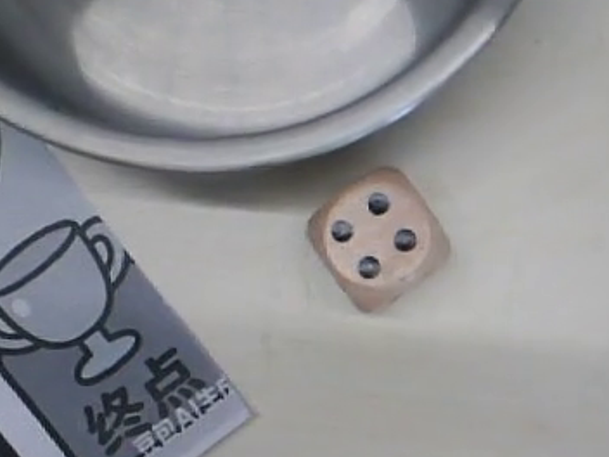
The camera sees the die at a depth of 214mm.
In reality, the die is 30mm wide.
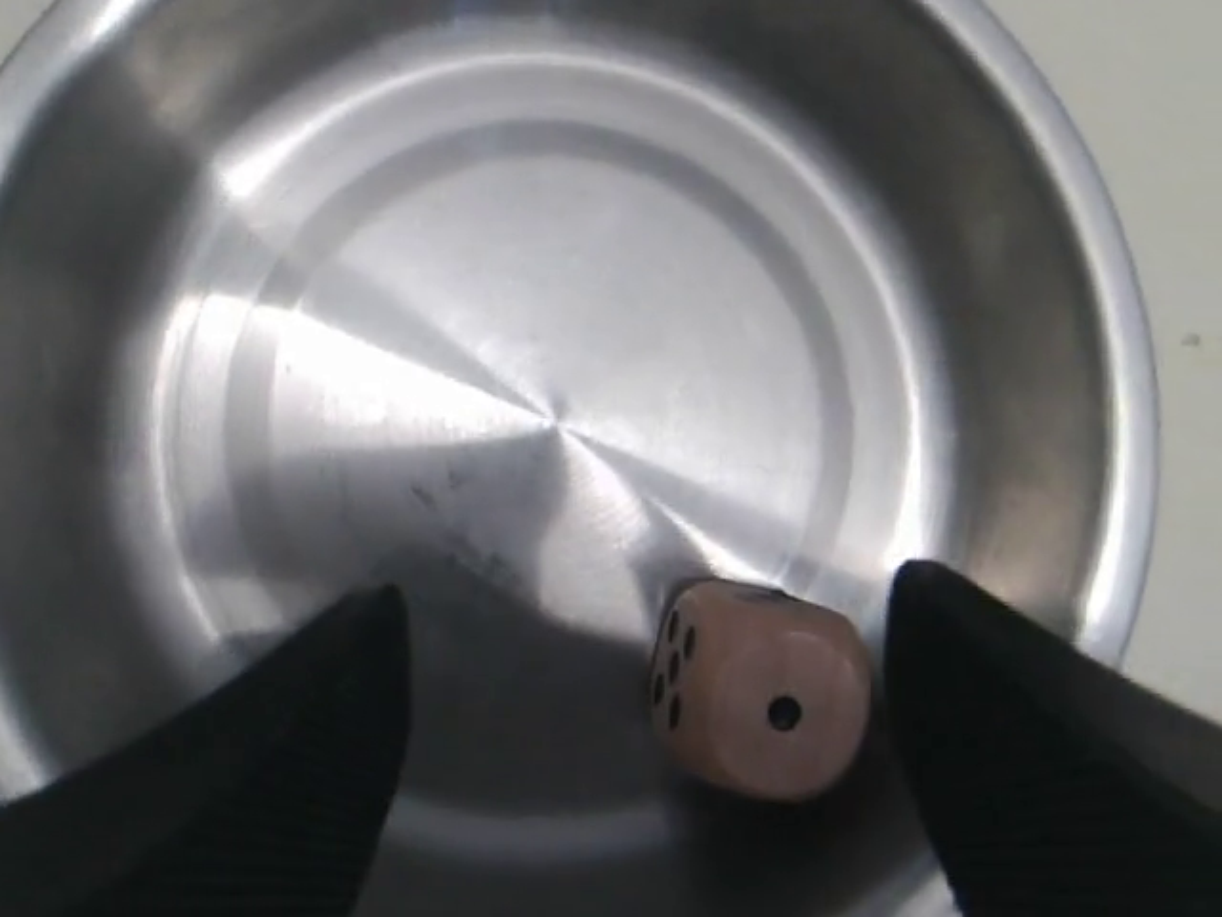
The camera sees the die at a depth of 144mm.
